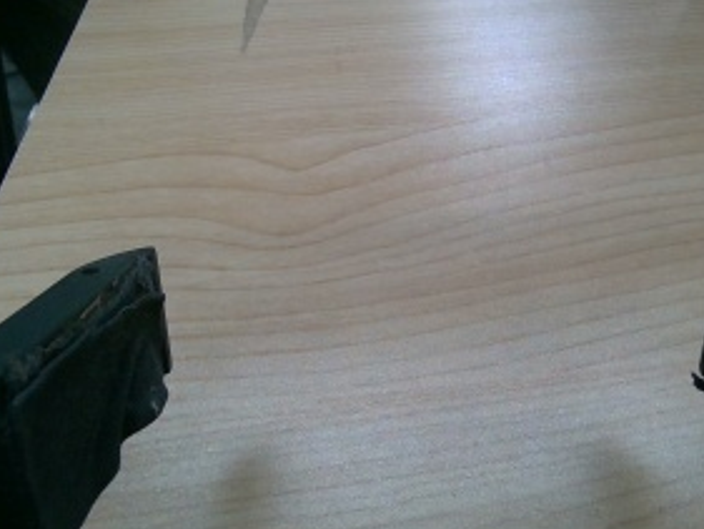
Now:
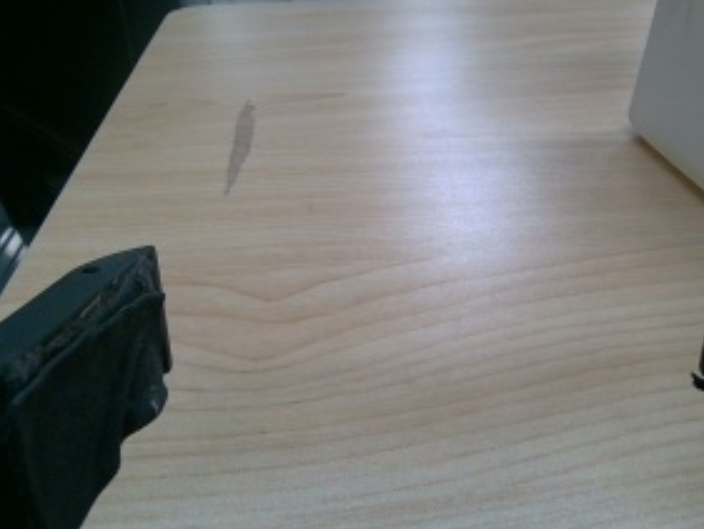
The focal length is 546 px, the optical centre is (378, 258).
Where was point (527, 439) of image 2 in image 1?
[582, 322]
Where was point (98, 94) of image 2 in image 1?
out of view
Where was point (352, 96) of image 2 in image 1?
out of view
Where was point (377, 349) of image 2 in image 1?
[415, 223]
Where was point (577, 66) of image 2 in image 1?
out of view
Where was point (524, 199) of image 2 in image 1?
[586, 50]
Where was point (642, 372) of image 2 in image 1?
out of view
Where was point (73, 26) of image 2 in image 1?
out of view
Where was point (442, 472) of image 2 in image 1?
[487, 356]
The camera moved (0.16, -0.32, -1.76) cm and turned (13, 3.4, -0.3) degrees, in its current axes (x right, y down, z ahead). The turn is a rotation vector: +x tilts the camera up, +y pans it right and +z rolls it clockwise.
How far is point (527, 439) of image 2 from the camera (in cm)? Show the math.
Same point in image 1: (582, 322)
Lens distortion: small
Without the rotation = (582, 322) rotated by (-13, -3.4, 0.3) degrees = (555, 452)
Parallax in x = 555 - 527 = 28 px
Pixels from centre = 555 - 378 = 177 px
Depth = (focal length · move right - pixels from centre · move ahead) / parallax = (546 · 0.16 - 177 · (-1.76)) / 28 = (87.36 - (-311.52)) / 28 = 398.88 / 28 = 14.2 cm
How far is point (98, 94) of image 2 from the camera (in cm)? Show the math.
Same point in image 1: out of view, so can't triangulate
Depth by eye ≈ 119.0 cm
